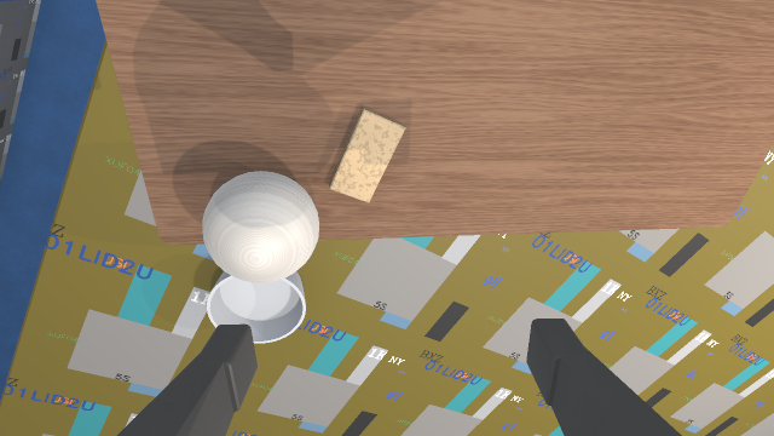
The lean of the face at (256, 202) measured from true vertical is 37°.
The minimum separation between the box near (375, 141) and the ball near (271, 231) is 1.6 cm.
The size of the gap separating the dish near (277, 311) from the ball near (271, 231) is 0.8 cm.
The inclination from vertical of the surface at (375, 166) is 90°.
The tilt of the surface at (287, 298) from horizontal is 0°.
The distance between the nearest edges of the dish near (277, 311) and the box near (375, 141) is 6.8 cm.
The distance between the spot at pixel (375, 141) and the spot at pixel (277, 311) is 15.7 cm.
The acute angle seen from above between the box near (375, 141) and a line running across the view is 64°.
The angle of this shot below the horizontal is 59°.
